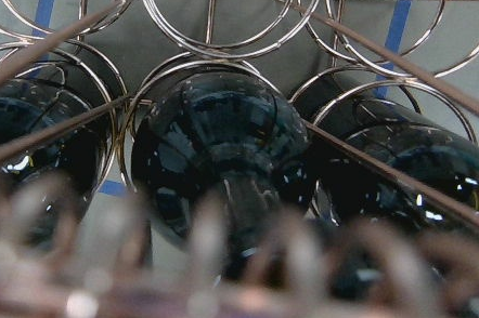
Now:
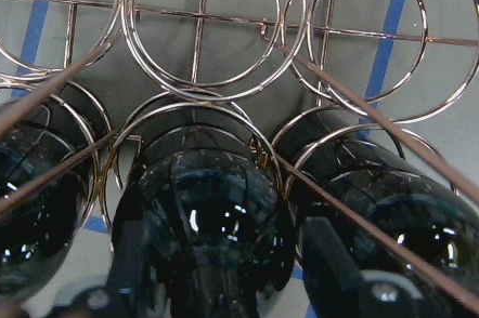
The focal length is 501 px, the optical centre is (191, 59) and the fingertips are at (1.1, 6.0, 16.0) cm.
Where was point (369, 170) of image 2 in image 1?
[387, 126]
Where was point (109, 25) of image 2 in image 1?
out of view
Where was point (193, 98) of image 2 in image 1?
[209, 56]
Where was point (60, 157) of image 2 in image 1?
[78, 112]
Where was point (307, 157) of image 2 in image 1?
[325, 115]
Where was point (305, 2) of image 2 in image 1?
out of view
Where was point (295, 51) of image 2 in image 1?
[313, 7]
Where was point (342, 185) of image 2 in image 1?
[361, 141]
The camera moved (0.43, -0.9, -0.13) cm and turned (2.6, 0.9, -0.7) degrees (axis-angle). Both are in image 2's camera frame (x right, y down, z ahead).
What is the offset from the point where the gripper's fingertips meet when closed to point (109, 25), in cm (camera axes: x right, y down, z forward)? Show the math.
Same point in image 1: out of view, so can't triangulate
Estimated depth ~ 21.8 cm
Right of the camera = (x - centre x) * depth / focal length = (109 - 191) * 21.8 / 501 = -3.6 cm
Down from the camera = (y - centre y) * depth / focal length = (25 - 59) * 21.8 / 501 = -1.5 cm
Offset = (right, down, depth) - fingertips = (-3.6, -1.5, 21.8) - (1.1, 6.0, 16.0) = (-4.7, -7.5, 5.8) cm
Would the fingertips close on that exact spot? no
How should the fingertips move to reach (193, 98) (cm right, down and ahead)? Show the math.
Same point in image 1: (209, 56)
Lens distortion: small
Without the rotation = (209, 56) rotated by (-2.6, -0.9, 0.7) degrees = (201, 79)
Parallax in y = 79 - 98 = -19 px
Pixels from centre = 79 - 59 = 20 px
Depth = (focal length * move down - pixels from centre * move ahead) / parallax = (501 * (-0.9) - 20 * (-0.13)) / (-19) = (-450.9 - (-2.6)) / (-19) = -448.3 / (-19) = 23.6 cm
Right of the camera = (x - centre x) * depth / focal length = (193 - 191) * 23.6 / 501 = 0.1 cm
Down from the camera = (y - centre y) * depth / focal length = (98 - 59) * 23.6 / 501 = 1.8 cm
Offset = (right, down, depth) - fingertips = (0.1, 1.8, 23.6) - (1.1, 6.0, 16.0) = (-1.0, -4.2, 7.6) cm
Would the fingertips close on that exact spot? no
